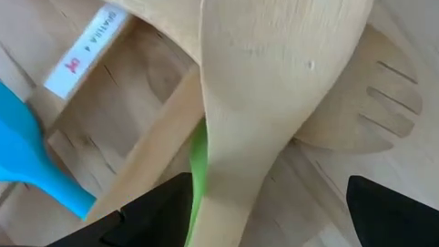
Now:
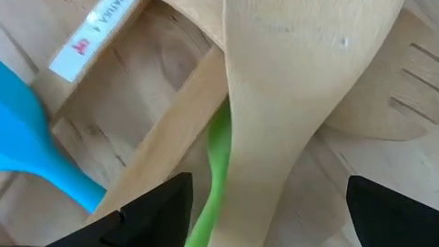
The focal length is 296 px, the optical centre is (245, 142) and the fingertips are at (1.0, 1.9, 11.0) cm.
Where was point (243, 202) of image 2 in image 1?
[219, 209]
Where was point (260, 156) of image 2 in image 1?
[234, 168]
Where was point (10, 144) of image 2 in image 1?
[7, 157]
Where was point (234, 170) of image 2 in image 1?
[211, 179]
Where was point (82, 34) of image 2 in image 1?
[74, 53]
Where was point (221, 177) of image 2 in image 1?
[201, 184]
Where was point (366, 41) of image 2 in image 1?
[330, 64]
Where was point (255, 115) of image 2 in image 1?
[229, 132]
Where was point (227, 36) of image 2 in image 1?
[202, 59]
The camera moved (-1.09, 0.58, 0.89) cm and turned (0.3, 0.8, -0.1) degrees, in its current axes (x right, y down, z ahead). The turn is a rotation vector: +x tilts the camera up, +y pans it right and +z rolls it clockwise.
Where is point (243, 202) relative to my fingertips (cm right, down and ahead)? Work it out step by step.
Same point in image 1: (219, 209)
Lens distortion: small
With the camera's turn undone = (219, 209) rotated by (-0.3, -0.8, 0.1) degrees = (215, 211)
Parallax in x = 215 - 243 = -28 px
Pixels from centre = 215 - 245 = -30 px
Depth = (focal length * move right - pixels from centre * move ahead) / parallax = (296 * (-1.09) - (-30) * 0.89) / (-28) = (-322.64 - (-26.7)) / (-28) = -295.94 / (-28) = 10.6 cm
Right of the camera = (x - centre x) * depth / focal length = (243 - 245) * 10.6 / 296 = -0.1 cm
Down from the camera = (y - centre y) * depth / focal length = (202 - 142) * 10.6 / 296 = 2.1 cm
From the fingertips = (right, down, depth) - fingertips = (-0.1, 2.1, 10.6) - (1.0, 1.9, 11.0) = (-1.1, 0.2, -0.4) cm
Would the fingertips close on that exact spot? yes
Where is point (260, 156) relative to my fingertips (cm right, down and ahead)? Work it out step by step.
Same point in image 1: (234, 168)
Lens distortion: small
With the camera's turn undone = (234, 168) rotated by (-0.3, -0.8, 0.1) degrees = (230, 170)
Parallax in x = 230 - 260 = -30 px
Pixels from centre = 230 - 245 = -15 px
Depth = (focal length * move right - pixels from centre * move ahead) / parallax = (296 * (-1.09) - (-15) * 0.89) / (-30) = (-322.64 - (-13.35)) / (-30) = -309.29 / (-30) = 10.3 cm
Right of the camera = (x - centre x) * depth / focal length = (260 - 245) * 10.3 / 296 = 0.5 cm
Down from the camera = (y - centre y) * depth / focal length = (156 - 142) * 10.3 / 296 = 0.5 cm
From the fingertips = (right, down, depth) - fingertips = (0.5, 0.5, 10.3) - (1.0, 1.9, 11.0) = (-0.5, -1.4, -0.7) cm
Would the fingertips close on that exact spot? maybe
